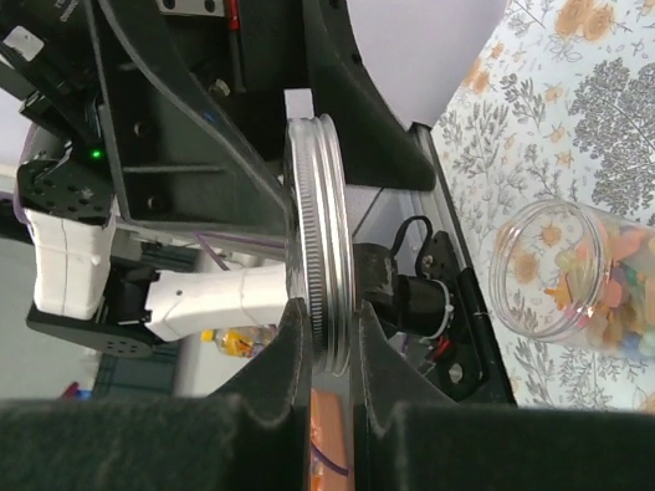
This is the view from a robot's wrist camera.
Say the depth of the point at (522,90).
Approximately 0.497m.
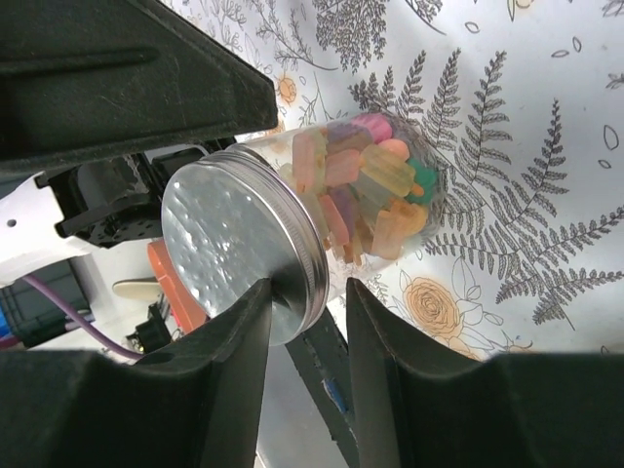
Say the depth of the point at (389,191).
Approximately 0.170m.
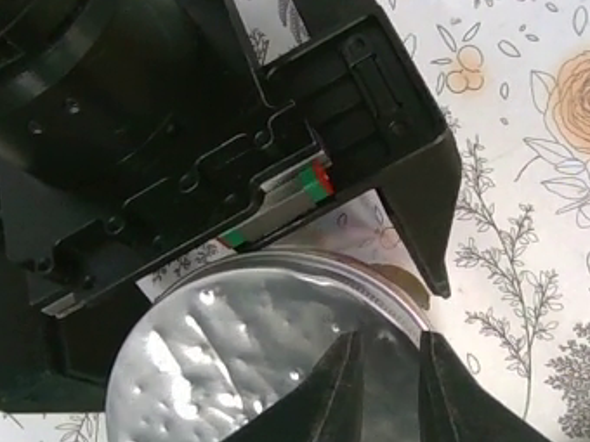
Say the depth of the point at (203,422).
Approximately 0.168m.
